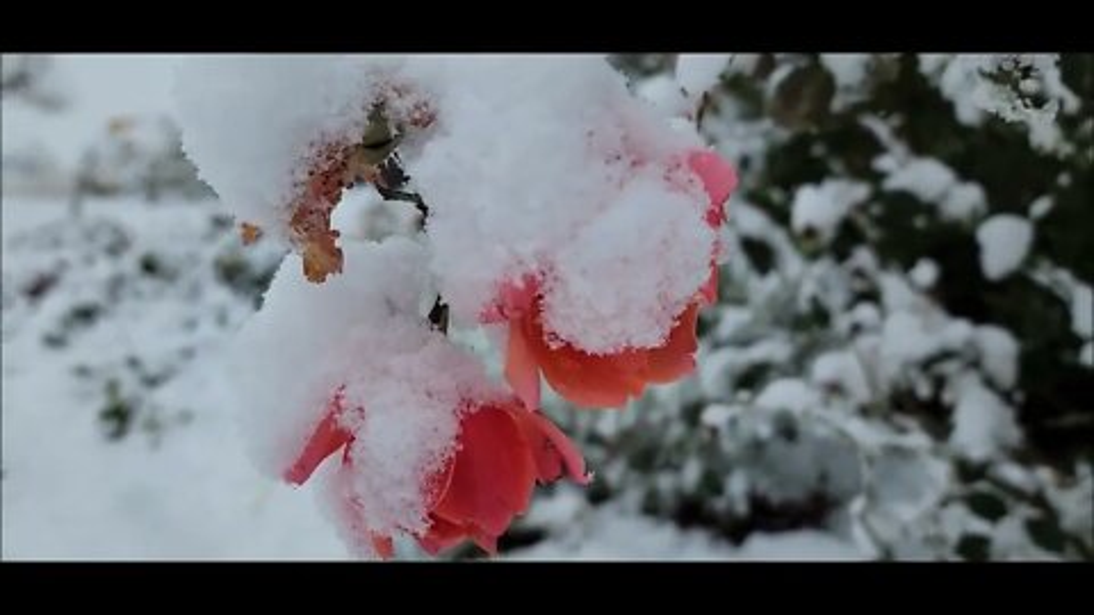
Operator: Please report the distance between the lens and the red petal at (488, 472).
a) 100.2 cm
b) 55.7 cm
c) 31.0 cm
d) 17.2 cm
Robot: b) 55.7 cm
